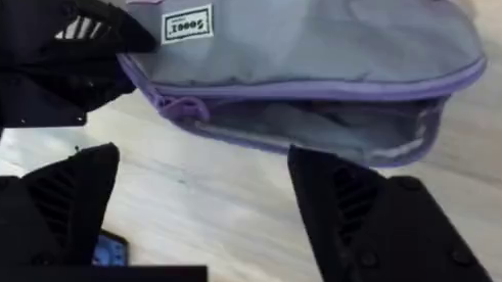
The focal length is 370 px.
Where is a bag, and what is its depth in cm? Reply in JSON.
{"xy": [318, 62], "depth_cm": 19.3}
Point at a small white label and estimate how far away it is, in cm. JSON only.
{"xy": [187, 25], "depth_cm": 24.6}
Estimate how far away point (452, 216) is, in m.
0.310
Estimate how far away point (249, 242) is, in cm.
41.1
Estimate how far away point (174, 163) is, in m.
0.391
